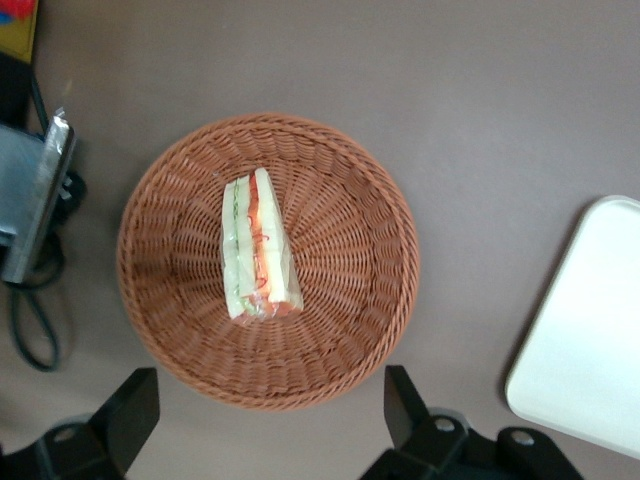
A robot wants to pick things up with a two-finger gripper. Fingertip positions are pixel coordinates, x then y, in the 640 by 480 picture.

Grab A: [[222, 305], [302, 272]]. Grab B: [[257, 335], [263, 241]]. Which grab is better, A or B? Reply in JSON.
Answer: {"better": "A", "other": "slips"}

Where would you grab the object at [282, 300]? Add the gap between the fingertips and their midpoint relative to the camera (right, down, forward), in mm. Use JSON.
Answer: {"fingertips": [[209, 290], [298, 248]], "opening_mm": 85, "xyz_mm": [-59, 21, 331]}

